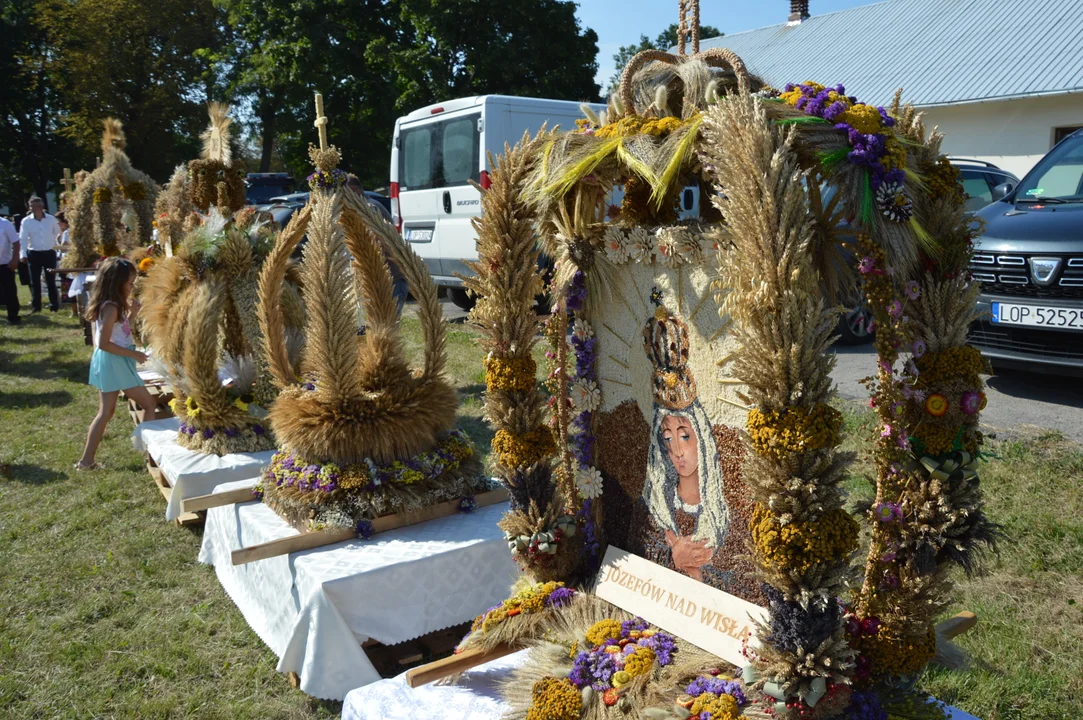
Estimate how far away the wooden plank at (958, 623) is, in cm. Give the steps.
Opposite edges: (936, 635), (976, 615)
True size ~ 13.3 cm
Size in the image = sqrt((976 - 936)**2 + (635 - 615)**2) = 45 px
Focal length ~ 810 px
Depth = focal length * true size / size in the image = 810 * 13.3 / 45 = 239.4 cm
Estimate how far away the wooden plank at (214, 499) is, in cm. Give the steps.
Opposite edges: (182, 507), (255, 492)
True size ~ 35.7 cm
Size in the image = sqrt((255 - 182)**2 + (507 - 492)**2) = 75 px
Depth = focal length * true size / size in the image = 810 * 35.7 / 75 = 385.6 cm
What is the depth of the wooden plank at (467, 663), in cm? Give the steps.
Opposite edges: (408, 685), (518, 646)
True size ~ 35.5 cm
Size in the image = sqrt((518 - 408)**2 + (685 - 646)**2) = 117 px
Depth = focal length * true size / size in the image = 810 * 35.5 / 117 = 245.8 cm
